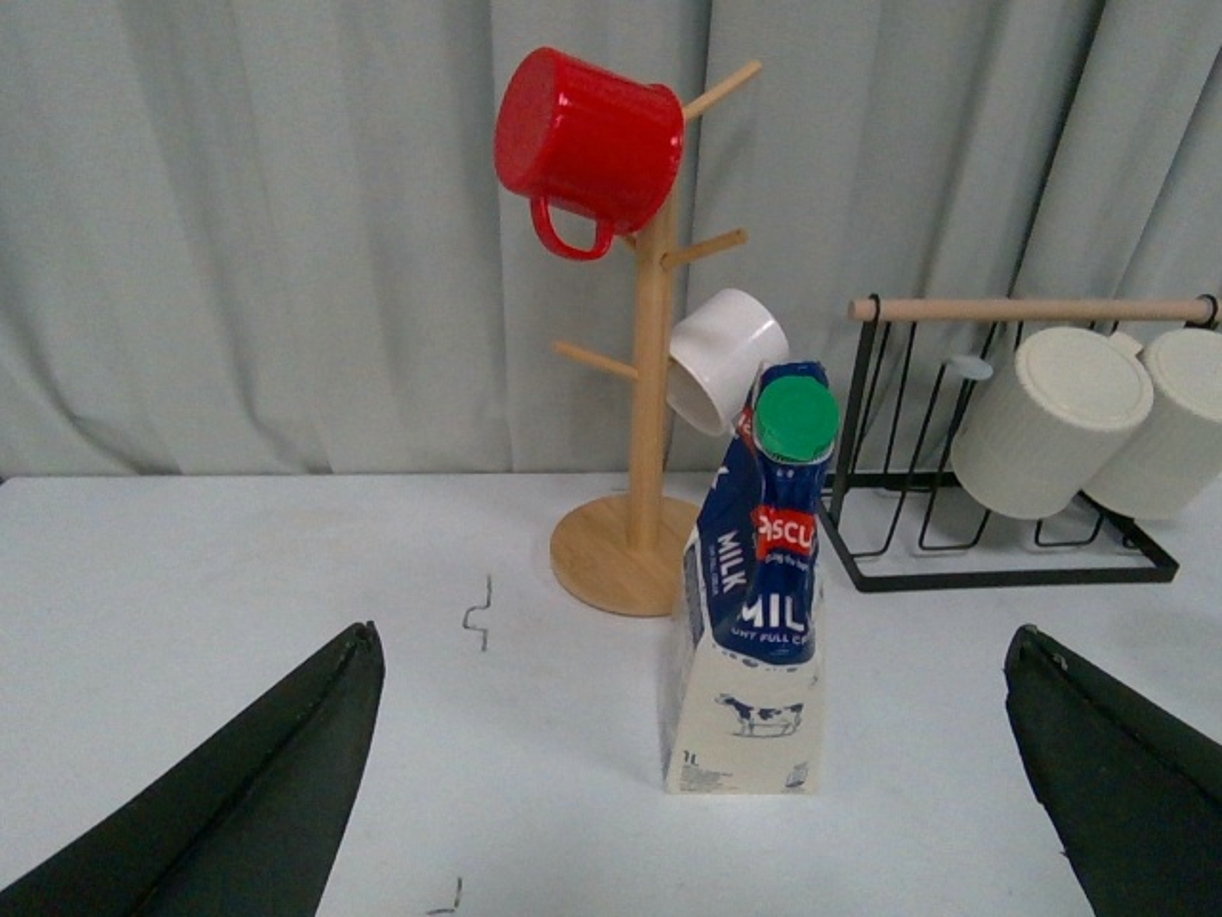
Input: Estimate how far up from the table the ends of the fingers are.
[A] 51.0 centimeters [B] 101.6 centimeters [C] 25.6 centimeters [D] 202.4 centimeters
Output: [C]
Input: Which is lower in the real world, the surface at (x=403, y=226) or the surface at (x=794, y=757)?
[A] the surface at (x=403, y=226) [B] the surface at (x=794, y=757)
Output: [B]
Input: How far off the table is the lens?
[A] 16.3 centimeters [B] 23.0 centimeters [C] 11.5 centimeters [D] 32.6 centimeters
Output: [D]
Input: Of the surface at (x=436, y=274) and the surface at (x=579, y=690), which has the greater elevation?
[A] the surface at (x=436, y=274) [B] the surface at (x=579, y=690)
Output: [A]
